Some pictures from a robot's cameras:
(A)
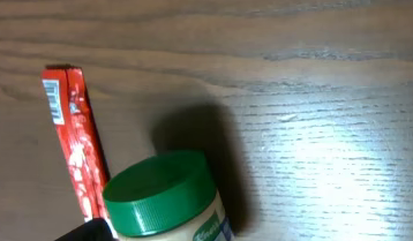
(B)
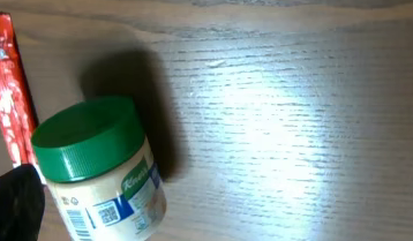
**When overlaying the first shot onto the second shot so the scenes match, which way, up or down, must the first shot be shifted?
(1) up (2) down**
(1) up

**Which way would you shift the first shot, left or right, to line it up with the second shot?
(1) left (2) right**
(1) left

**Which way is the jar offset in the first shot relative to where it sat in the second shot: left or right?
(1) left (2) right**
(2) right

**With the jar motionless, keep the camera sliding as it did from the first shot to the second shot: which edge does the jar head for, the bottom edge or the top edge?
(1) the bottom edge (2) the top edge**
(2) the top edge

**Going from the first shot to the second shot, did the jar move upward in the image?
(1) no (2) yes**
(2) yes

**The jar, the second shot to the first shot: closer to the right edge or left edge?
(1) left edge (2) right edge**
(2) right edge

